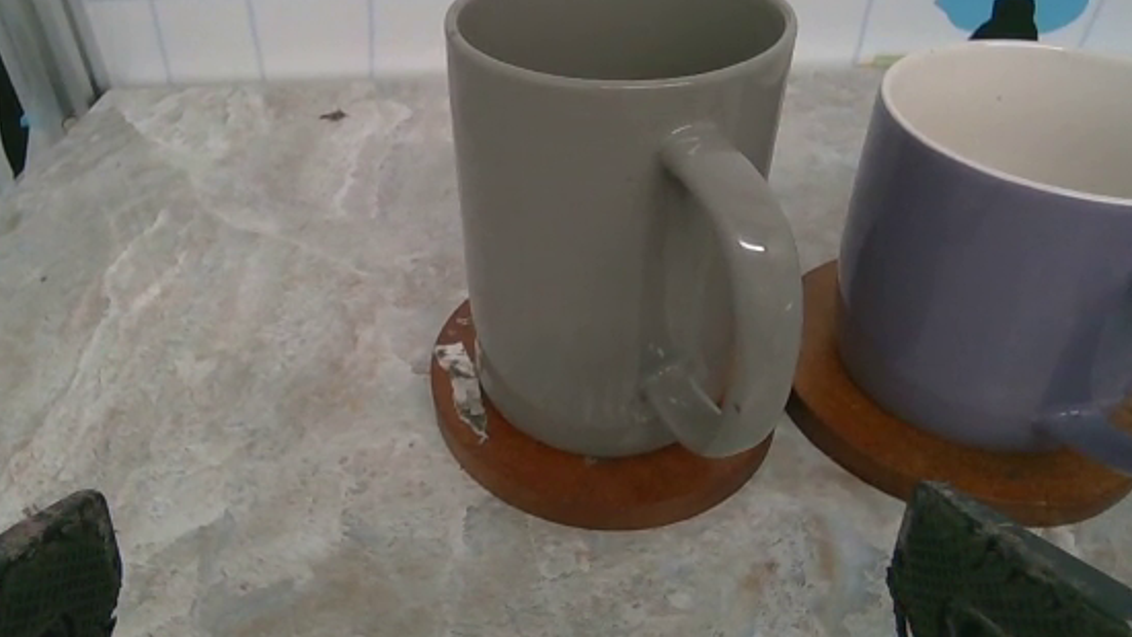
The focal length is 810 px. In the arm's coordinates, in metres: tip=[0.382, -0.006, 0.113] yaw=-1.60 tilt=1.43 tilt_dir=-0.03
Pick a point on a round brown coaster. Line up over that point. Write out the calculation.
Round brown coaster: pixel (547, 473)
Where the gripper would land: below the image
Error right in the image ≈ 0.010 m
Error up in the image ≈ 0.088 m
Image right, in the arm's axes = (cos(yaw), sin(yaw)) = (cos(-1.60), sin(-1.60)) = (-0.029, -1.000)
Image up, in the arm's axes = (-sin(yaw), cos(yaw)) = (1.000, -0.029)
Move = error right · image right + error up · image up = 0.010 · (-0.029, -1.000) + 0.088 · (1.000, -0.029) = (0.088, -0.013) m
Goal = tip + move = (0.382, -0.006) + (0.088, -0.013) = (0.470, -0.019) m
Distance to move = √(0.088² + (-0.013)²) = 0.089 m
Lined up already (within 0.02 m)? 0.089 ≥ 0.02, so no
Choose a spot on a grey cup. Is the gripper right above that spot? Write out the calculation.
Grey cup: pixel (619, 200)
Where the gripper would land: below the image
Error right in the image ≈ 0.026 m
Error up in the image ≈ 0.086 m
Image right, in the arm's axes = (cos(yaw), sin(yaw)) = (cos(-1.60), sin(-1.60)) = (-0.029, -1.000)
Image up, in the arm's axes = (-sin(yaw), cos(yaw)) = (1.000, -0.029)
Move = error right · image right + error up · image up = 0.026 · (-0.029, -1.000) + 0.086 · (1.000, -0.029) = (0.085, -0.028) m
Goal = tip + move = (0.382, -0.006) + (0.085, -0.028) = (0.467, -0.034) m
Distance to move = √(0.085² + (-0.028)²) = 0.089 m
Lined up (within 0.02 m)? 0.089 ≥ 0.02, so no
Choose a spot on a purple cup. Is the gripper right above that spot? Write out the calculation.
Purple cup: pixel (999, 241)
Where the gripper would land: below the image
Error right in the image ≈ 0.113 m
Error up in the image ≈ 0.090 m
Image right, in the arm's axes = (cos(yaw), sin(yaw)) = (cos(-1.60), sin(-1.60)) = (-0.029, -1.000)
Image up, in the arm's axes = (-sin(yaw), cos(yaw)) = (1.000, -0.029)
Move = error right · image right + error up · image up = 0.113 · (-0.029, -1.000) + 0.090 · (1.000, -0.029) = (0.087, -0.116) m
Goal = tip + move = (0.382, -0.006) + (0.087, -0.116) = (0.469, -0.122) m
Distance to move = √(0.087² + (-0.116)²) = 0.145 m
Lined up (within 0.02 m)? 0.145 ≥ 0.02, so no
